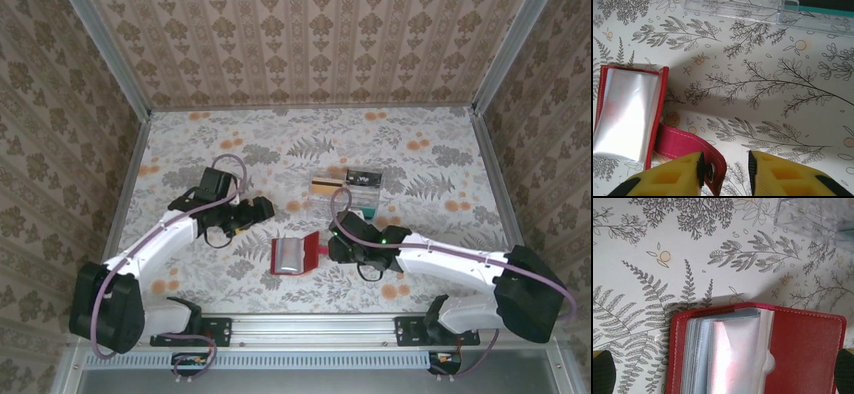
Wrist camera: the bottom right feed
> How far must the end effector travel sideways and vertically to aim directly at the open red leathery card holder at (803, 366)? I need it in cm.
7.0 cm right, 10.0 cm down.
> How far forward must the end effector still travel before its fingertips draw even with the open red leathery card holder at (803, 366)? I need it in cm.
9.1 cm.
